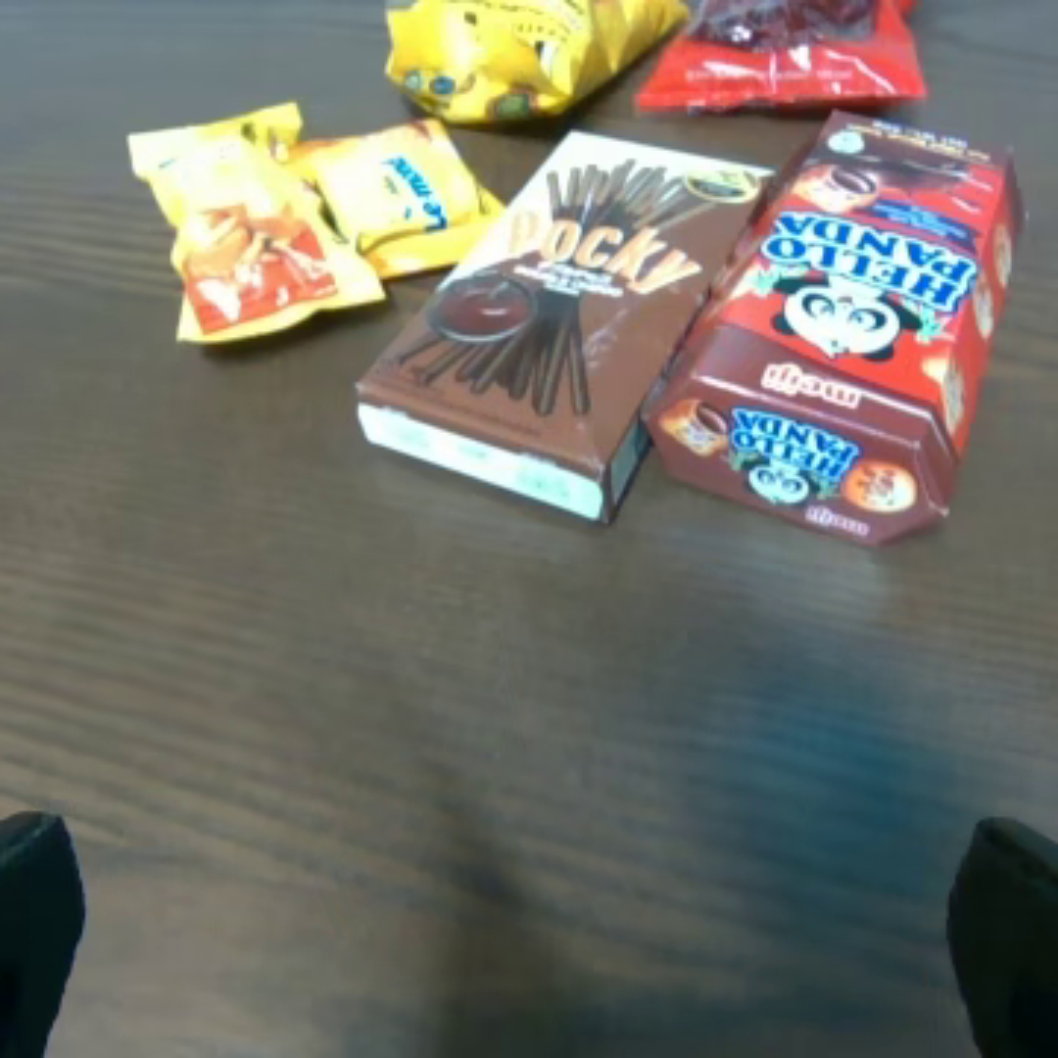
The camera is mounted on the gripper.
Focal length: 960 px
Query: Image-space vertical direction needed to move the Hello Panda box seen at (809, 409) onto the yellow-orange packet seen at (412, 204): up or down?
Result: Up.
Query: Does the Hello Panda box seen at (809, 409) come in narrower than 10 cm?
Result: Yes.
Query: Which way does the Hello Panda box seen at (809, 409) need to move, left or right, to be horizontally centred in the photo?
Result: Left.
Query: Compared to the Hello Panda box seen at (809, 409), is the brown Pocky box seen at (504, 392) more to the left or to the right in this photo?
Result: Left.
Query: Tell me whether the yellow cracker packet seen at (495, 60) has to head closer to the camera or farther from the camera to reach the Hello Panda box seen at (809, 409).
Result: Closer.
